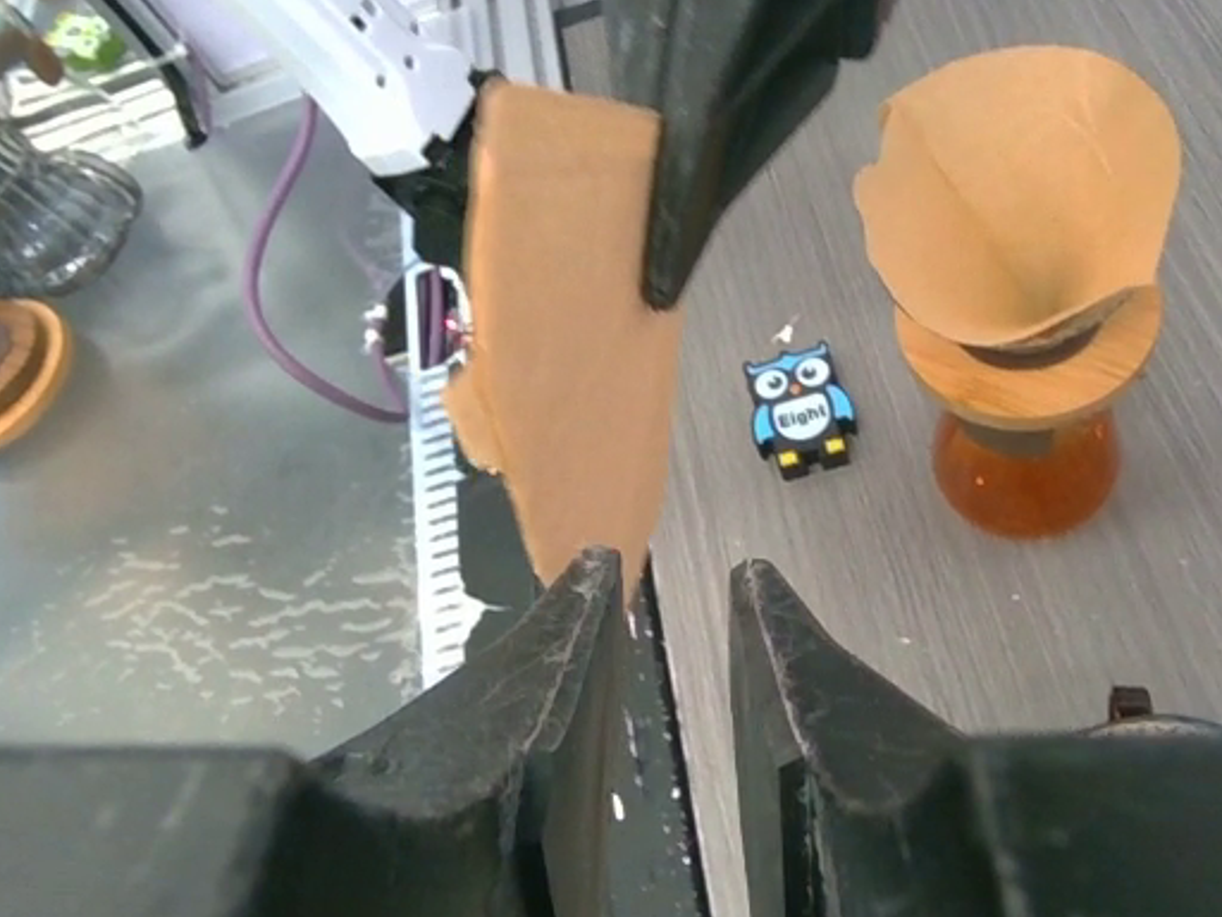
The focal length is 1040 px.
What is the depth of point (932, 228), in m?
0.368
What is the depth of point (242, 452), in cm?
65.5
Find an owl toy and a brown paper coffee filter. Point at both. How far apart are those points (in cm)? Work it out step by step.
Owl toy: pixel (800, 402), depth ≈ 55.2 cm
Brown paper coffee filter: pixel (1020, 182), depth ≈ 38.0 cm
Difference across the image ≈ 9.7 cm
Depth difference = 55.2 − 38.0 = 17.2 cm
Distance = √(difference across the image² + depth difference²) = √(9.7² + 17.2²) = 19.7 cm
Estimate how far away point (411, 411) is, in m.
0.636
